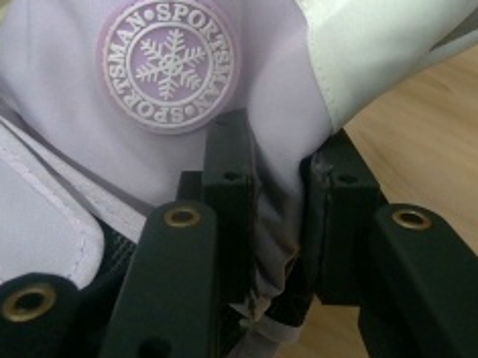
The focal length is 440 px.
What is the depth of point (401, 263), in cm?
6.3
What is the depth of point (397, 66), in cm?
8.9
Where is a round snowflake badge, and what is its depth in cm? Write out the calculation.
Pixel: (169, 72)
Edges: (136, 0), (203, 123)
Apparent size = sqrt((203 - 136)**2 + (123 - 0)**2) = 140 px
True size ~ 2.7 cm
Distance = focal length * true size / apparent size = 440 * 2.7 / 140 = 8.5 cm
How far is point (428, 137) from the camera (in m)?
0.25
